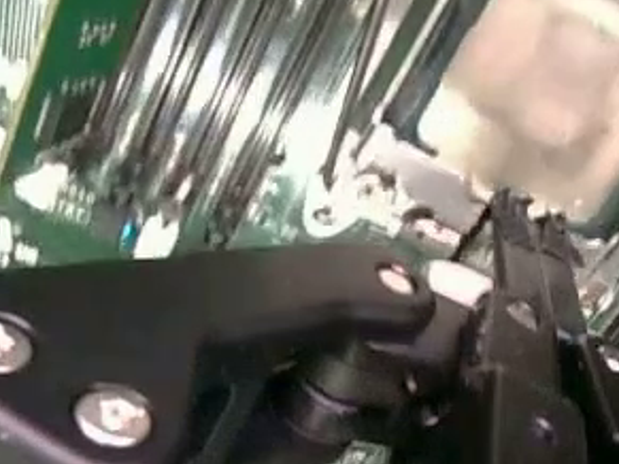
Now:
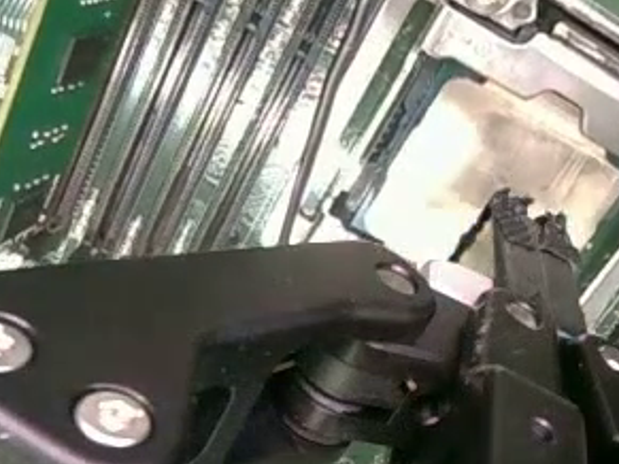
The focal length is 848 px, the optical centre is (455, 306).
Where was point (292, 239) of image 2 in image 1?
[339, 158]
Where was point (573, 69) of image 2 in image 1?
out of view
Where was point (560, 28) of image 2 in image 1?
out of view
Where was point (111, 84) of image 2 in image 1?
out of view
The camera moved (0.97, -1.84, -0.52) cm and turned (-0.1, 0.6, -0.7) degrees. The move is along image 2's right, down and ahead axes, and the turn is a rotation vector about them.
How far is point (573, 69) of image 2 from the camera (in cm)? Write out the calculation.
Match in image 1: out of view, so can't triangulate
Depth by eye ≈ 16.0 cm
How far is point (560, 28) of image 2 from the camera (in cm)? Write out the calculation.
Match in image 1: out of view, so can't triangulate
Depth by eye ≈ 15.7 cm
